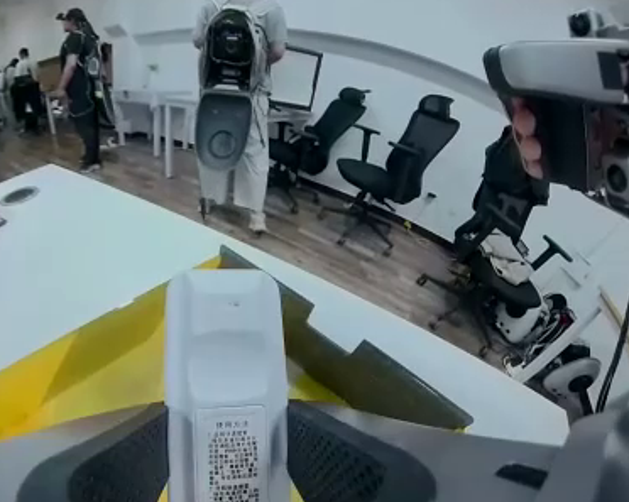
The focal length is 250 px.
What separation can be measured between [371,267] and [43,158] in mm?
3728

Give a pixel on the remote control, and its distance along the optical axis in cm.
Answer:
(225, 418), 7.6 cm

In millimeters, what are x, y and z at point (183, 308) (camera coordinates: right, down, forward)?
(-47, 21, 82)

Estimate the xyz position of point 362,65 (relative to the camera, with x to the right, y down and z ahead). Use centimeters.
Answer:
(51.3, -162.6, 211.7)

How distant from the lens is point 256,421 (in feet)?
0.267

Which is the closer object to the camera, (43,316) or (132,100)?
(43,316)

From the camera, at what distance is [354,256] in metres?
1.900

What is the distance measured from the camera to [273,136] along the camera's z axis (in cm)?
236.1

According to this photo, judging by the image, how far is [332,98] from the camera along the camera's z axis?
2.318m

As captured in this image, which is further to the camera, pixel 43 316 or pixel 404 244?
pixel 404 244

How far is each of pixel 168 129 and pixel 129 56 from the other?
6.197ft

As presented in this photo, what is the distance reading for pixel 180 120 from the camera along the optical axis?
2670 mm

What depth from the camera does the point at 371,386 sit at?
0.155m

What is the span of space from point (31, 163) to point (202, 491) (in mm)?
3701

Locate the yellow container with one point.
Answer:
[51,367]

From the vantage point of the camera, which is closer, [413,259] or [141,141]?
[413,259]

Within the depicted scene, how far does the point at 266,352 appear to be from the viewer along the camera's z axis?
3.66 inches

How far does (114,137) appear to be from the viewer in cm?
261.7

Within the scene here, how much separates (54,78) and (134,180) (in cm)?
383.4
